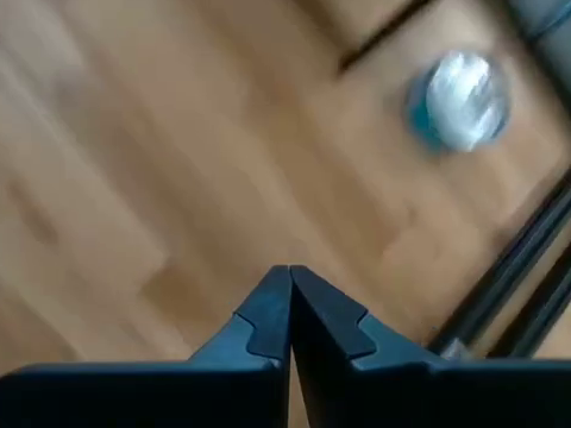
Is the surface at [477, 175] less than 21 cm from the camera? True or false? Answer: false
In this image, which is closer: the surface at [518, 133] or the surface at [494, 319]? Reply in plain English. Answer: The surface at [494, 319], it seems.
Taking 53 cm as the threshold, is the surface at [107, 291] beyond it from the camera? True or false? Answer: false
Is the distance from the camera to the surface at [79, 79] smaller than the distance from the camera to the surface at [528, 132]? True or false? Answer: true
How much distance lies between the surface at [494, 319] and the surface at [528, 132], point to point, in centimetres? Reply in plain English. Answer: Approximately 20.4 cm.
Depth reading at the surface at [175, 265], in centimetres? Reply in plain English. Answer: The depth is 27.5 cm.
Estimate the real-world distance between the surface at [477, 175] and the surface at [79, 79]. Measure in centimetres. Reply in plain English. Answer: 36.4 cm or so.
